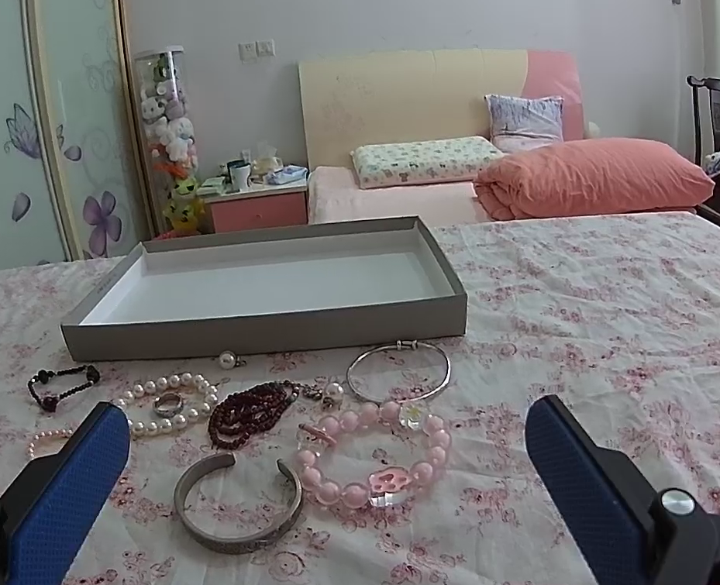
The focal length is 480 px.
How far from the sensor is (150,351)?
345 mm

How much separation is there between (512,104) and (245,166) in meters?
1.322

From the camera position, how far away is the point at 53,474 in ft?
0.233

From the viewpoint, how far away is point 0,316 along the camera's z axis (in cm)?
43.6

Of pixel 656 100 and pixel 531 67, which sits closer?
pixel 531 67

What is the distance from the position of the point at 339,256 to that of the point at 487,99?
6.580 ft

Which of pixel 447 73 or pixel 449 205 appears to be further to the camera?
pixel 447 73

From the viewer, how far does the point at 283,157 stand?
232.5cm

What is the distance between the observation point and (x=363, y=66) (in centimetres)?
211.6

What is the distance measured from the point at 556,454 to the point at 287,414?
219mm

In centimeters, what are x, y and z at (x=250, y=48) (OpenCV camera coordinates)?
(-52.3, -119.2, 208.1)

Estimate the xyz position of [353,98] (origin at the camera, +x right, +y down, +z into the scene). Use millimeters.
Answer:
(-25, -928, 2169)

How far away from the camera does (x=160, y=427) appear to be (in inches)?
10.72

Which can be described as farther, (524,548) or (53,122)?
(53,122)

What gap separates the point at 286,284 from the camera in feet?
1.506

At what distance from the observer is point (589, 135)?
2303 mm

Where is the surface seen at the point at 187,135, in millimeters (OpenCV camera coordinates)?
(-814, -742, 2086)

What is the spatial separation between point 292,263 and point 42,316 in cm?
28.4

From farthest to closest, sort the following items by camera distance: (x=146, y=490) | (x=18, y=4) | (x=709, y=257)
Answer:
(x=18, y=4) > (x=709, y=257) > (x=146, y=490)

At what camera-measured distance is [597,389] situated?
0.280 metres

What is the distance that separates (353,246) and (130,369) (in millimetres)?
276

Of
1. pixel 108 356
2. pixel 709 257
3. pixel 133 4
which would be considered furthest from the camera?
pixel 133 4

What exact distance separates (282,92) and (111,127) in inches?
33.41
